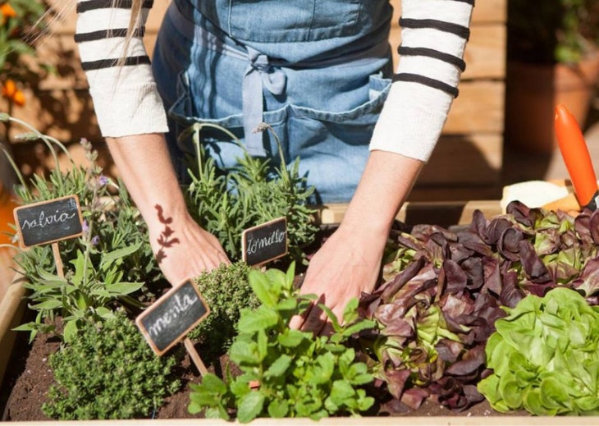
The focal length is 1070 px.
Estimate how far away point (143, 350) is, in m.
1.331
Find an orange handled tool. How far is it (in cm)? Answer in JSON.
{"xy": [576, 158], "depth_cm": 152.6}
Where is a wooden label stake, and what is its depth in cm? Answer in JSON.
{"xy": [264, 242], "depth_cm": 143.4}
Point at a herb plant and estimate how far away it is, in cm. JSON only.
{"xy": [249, 198], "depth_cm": 156.0}
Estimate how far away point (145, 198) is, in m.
1.491
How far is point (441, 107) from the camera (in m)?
1.420
